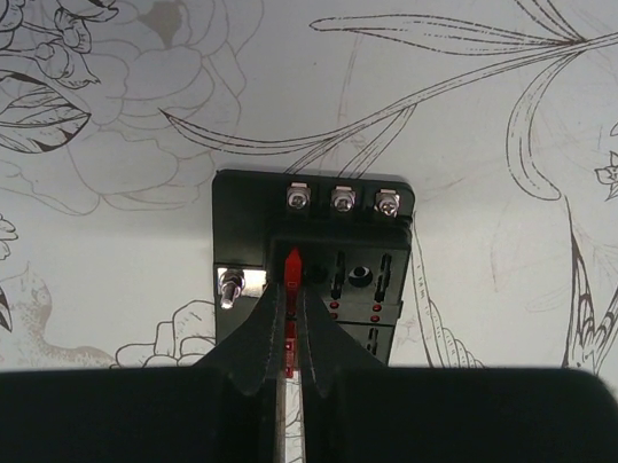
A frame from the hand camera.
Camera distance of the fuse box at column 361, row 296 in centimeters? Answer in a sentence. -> From the lens, the fuse box at column 361, row 296 is about 15.7 cm away.
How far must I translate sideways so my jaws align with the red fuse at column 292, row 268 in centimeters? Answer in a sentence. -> The left-right offset of the red fuse at column 292, row 268 with respect to the end effector is 0.4 cm right.
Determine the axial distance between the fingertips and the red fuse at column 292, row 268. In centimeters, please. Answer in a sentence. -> Ignoring sideways offset, the red fuse at column 292, row 268 is ahead of the fingertips along the gripper's axis by 0.6 cm.
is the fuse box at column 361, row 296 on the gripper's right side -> Yes.
